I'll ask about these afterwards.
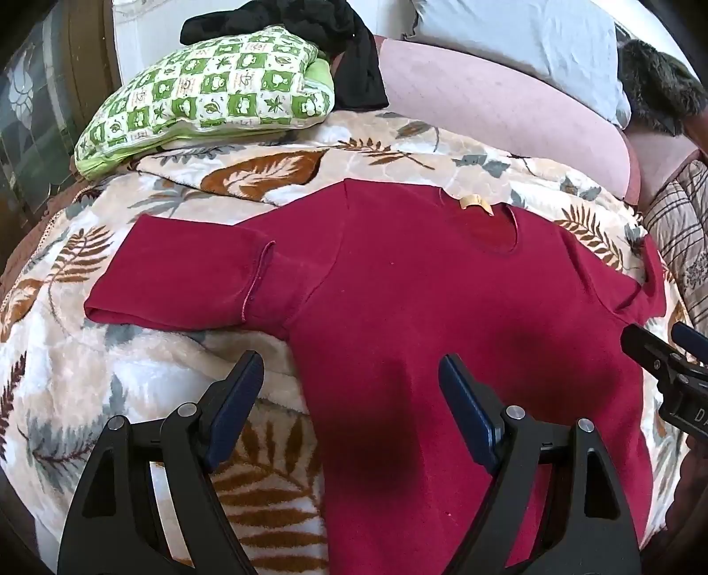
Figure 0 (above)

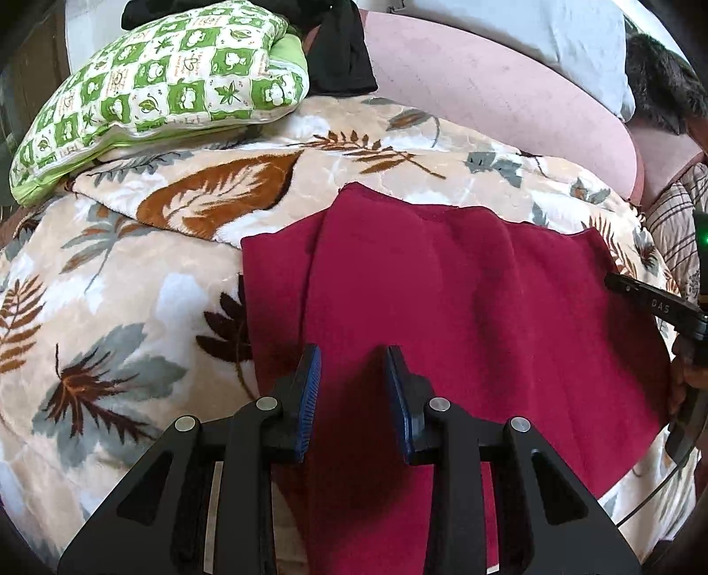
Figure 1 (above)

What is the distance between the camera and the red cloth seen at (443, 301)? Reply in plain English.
Along the camera's viewing axis, the red cloth seen at (443, 301) is 15.1 cm out.
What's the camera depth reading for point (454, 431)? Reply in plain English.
The distance between the lens and point (454, 431) is 6.5 cm.
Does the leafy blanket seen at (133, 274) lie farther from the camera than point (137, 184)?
no
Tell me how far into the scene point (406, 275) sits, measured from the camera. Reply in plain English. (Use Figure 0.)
From where the picture was taken, point (406, 275) is about 21.7 cm away.
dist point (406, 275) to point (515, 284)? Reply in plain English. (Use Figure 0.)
Going straight from point (406, 275) to point (515, 284) covers 11.2 cm.
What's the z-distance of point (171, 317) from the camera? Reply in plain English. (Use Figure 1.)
The image puts point (171, 317) at a depth of 15.5 cm.
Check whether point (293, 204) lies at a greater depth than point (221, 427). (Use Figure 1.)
yes
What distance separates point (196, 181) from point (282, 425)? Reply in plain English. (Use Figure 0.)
Between point (196, 181) and point (282, 425), the distance is 31.7 cm.
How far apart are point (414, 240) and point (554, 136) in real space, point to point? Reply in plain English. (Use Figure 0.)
From point (414, 240) to point (554, 136) it is 44.0 cm.
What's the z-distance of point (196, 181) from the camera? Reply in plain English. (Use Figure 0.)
Point (196, 181) lies at roughly 30.0 cm from the camera.
